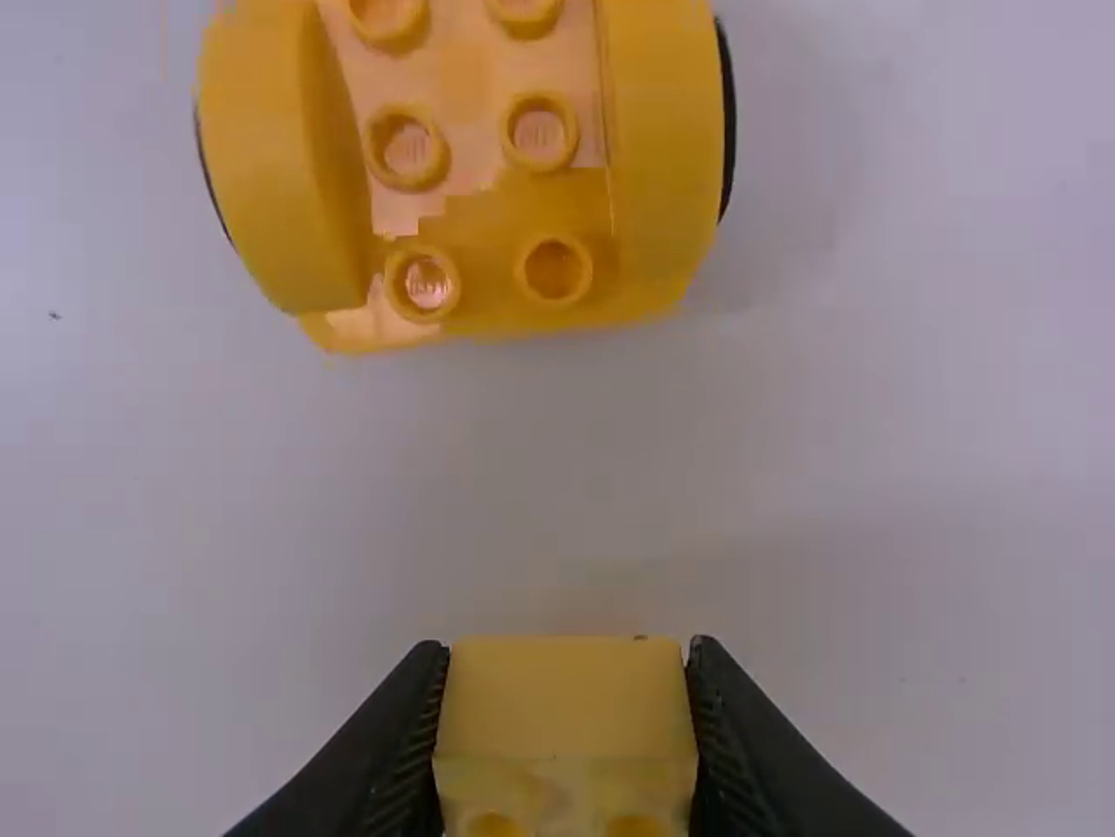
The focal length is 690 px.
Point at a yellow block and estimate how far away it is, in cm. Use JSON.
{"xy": [563, 733], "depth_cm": 8.2}
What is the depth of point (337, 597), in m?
0.119
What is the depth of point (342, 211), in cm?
7.8
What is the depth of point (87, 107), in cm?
9.9
